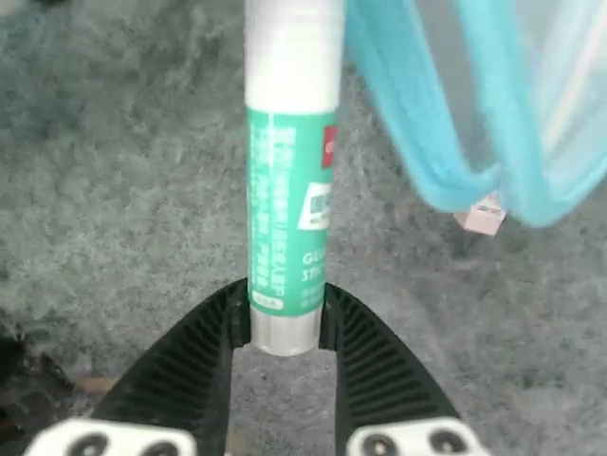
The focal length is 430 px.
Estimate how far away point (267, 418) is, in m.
0.238
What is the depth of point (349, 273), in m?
0.210
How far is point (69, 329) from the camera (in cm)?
21.5
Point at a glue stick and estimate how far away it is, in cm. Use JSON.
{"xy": [294, 37], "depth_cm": 8.6}
